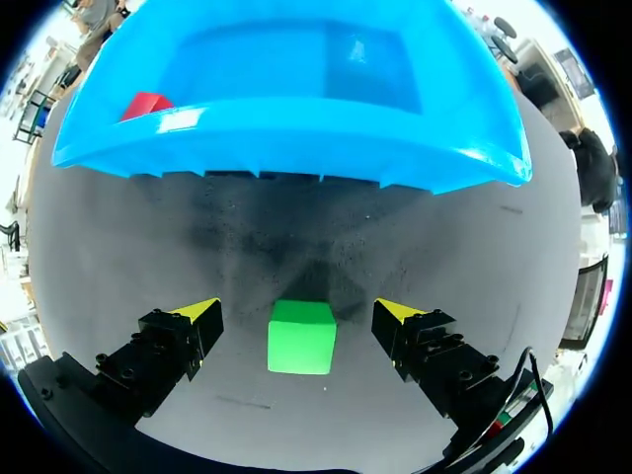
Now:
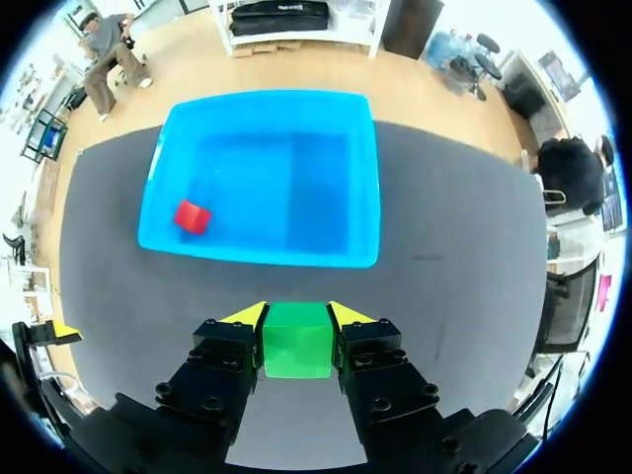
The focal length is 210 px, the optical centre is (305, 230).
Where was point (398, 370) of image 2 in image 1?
on the gripper
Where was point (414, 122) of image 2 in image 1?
hidden
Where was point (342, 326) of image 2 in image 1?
on the gripper
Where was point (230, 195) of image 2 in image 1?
[219, 85]
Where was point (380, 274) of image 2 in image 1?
[467, 223]
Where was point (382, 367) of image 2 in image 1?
on the gripper
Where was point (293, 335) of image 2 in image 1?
moved
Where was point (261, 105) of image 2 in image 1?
out of view
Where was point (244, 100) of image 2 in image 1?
out of view
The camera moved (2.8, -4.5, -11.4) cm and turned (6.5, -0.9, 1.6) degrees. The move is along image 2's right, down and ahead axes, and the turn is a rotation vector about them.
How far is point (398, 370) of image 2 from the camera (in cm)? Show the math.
Same point in image 1: it moves with the camera, so can't triangulate
Depth ≈ 5.7 cm
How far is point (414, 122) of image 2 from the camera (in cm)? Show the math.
Same point in image 1: hidden, so can't triangulate
Depth ≈ 101.9 cm
